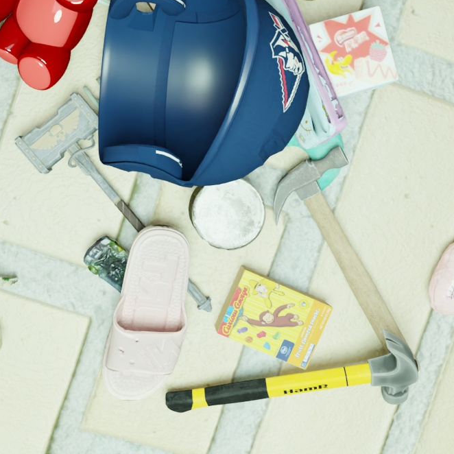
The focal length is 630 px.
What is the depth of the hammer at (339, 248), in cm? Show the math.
Edge pixels: (328, 152), (392, 350)
True span across the view ≈ 27.5 cm
Span in the image = √((392 - 328)² + (350 - 152)²) = 208 px
Depth = focal length × true span / span in the image = 630 × 27.5 / 208 = 83.3 cm
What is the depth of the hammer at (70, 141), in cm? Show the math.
Edge pixels: (49, 119), (211, 311)
True span across the view ≈ 31.8 cm
Span in the image = √((211 - 49)² + (311 - 119)²) = 251 px
Depth = focal length × true span / span in the image = 630 × 31.8 / 251 = 79.8 cm
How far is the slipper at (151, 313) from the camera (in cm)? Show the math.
Edge pixels: (170, 227), (128, 400)
True span across the view ≈ 21.9 cm
Span in the image = √((170 - 128)² + (400 - 227)²) = 178 px
Depth = focal length × true span / span in the image = 630 × 21.9 / 178 = 77.5 cm
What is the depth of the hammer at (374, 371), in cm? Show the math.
Edge pixels: (167, 392), (414, 382)
True span across the view ≈ 31.5 cm
Span in the image = √((414 - 167)² + (392 - 382)²) = 247 px
Depth = focal length × true span / span in the image = 630 × 31.5 / 247 = 80.3 cm
